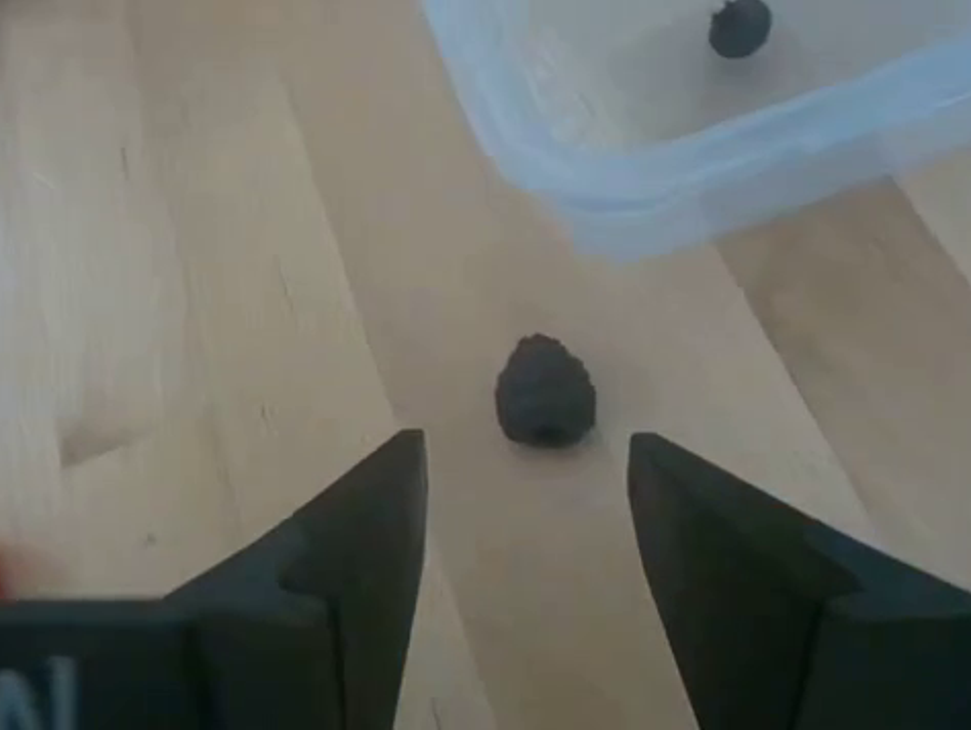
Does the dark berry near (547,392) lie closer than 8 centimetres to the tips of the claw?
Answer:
Yes
